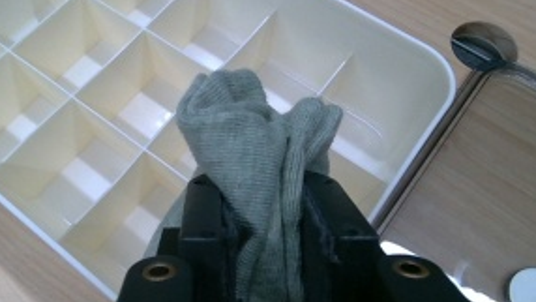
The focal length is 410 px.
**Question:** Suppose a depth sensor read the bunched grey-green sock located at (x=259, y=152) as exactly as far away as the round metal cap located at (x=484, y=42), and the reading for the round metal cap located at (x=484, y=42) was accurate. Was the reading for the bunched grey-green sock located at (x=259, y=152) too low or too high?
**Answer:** Too high

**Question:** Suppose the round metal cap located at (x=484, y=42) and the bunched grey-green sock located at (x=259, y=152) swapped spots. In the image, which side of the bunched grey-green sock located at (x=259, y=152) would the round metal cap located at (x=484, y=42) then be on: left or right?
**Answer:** Left

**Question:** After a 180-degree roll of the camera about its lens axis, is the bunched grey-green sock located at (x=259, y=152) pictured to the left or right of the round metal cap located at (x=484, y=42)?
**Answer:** Right

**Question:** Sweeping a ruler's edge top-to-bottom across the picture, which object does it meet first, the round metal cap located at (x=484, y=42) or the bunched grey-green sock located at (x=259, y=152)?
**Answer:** The round metal cap

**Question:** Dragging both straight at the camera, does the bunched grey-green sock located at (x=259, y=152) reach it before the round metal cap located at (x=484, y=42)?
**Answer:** Yes

